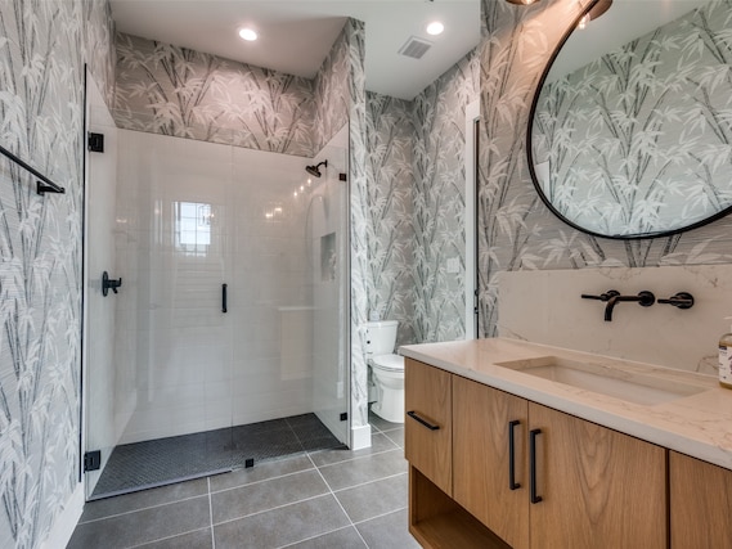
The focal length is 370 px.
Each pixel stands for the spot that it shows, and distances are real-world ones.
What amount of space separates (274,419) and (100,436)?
1.12m

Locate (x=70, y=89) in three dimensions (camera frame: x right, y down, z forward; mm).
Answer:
(-1270, -798, 1668)

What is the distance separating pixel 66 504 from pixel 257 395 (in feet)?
4.40

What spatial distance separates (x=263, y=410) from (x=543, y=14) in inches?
115

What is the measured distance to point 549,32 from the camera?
131cm

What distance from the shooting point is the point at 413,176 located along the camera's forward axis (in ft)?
11.2

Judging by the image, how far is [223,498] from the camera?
188cm

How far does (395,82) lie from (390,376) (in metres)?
2.42

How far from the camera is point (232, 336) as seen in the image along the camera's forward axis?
9.30 ft

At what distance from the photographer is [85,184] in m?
1.88

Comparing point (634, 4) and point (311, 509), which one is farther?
point (311, 509)

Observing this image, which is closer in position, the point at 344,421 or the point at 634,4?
the point at 634,4

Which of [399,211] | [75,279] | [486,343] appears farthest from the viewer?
[399,211]

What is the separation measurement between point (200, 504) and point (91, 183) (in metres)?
1.70

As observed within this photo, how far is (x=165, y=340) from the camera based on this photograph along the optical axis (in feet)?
8.78

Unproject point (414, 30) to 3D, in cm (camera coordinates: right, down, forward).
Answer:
(34, -166, 251)

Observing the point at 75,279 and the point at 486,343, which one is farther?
the point at 75,279

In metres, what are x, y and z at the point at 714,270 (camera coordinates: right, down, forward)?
(0.84, -0.01, 0.85)

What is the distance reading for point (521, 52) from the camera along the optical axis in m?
1.42

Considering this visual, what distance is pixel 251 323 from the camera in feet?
9.46

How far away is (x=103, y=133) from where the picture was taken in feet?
7.04

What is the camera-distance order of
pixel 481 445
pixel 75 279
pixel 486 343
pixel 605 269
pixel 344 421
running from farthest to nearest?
pixel 344 421
pixel 75 279
pixel 486 343
pixel 605 269
pixel 481 445

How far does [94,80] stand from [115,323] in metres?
1.40
